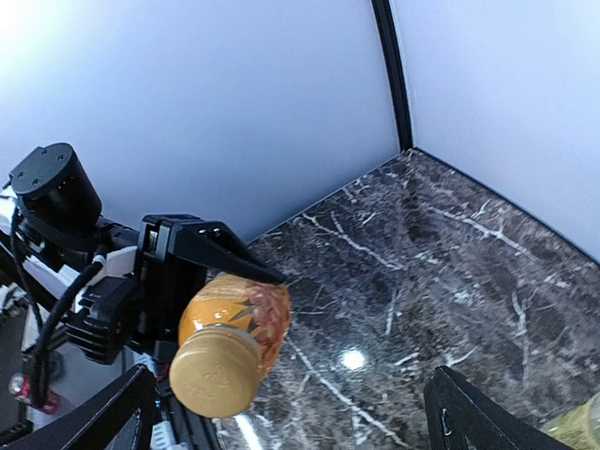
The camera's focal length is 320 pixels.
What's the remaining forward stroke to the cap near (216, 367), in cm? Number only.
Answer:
2.4
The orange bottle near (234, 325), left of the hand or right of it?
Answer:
left
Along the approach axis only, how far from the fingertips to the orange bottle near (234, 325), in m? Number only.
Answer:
0.055
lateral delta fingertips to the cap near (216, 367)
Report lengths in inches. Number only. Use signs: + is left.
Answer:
1.3
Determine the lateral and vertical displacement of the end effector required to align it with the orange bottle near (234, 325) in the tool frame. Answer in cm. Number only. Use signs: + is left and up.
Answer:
(2.9, -2.3)
